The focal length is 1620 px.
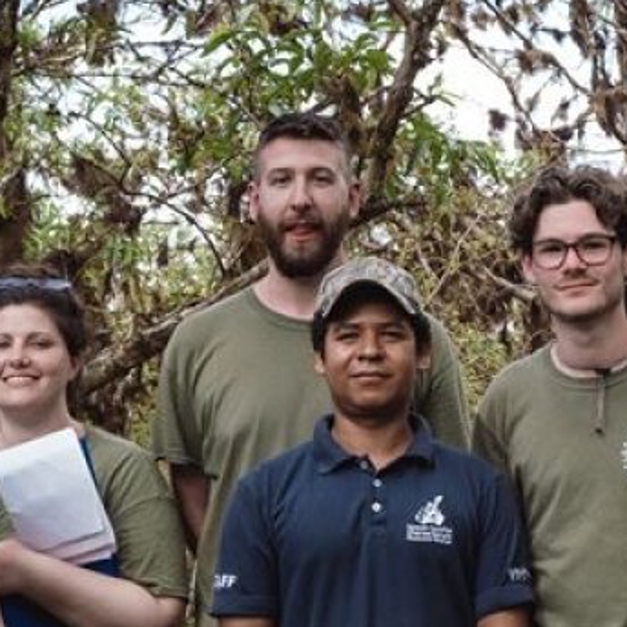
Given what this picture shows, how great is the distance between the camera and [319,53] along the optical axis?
613 centimetres

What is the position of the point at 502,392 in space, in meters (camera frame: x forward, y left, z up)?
(3.94, -0.46, -0.19)

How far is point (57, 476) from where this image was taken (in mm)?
3946

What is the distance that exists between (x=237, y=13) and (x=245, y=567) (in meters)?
4.68

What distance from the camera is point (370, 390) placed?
350 cm

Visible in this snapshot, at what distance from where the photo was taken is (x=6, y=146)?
726 centimetres

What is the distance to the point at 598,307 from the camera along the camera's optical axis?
12.3 ft

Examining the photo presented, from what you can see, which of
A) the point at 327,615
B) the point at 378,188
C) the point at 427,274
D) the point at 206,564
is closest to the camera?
the point at 327,615

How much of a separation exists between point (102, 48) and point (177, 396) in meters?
3.86

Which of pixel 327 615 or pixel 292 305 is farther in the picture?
pixel 292 305

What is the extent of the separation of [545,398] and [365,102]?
3.05m

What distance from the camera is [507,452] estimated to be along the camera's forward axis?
3.86 m

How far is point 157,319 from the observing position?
25.1 ft

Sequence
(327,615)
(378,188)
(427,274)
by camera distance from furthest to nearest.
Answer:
1. (427,274)
2. (378,188)
3. (327,615)

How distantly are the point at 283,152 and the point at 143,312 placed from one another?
4.68m

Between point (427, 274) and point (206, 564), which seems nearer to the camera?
point (206, 564)

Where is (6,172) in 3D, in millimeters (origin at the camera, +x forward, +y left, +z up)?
(7179, 1333, 607)

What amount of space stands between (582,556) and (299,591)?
683 millimetres

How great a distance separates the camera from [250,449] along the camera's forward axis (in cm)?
395

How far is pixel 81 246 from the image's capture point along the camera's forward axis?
27.7ft

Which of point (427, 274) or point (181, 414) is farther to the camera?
point (427, 274)

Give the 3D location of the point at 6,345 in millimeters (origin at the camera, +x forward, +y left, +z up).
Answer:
(4004, 751, -80)

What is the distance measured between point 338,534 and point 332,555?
0.04 m
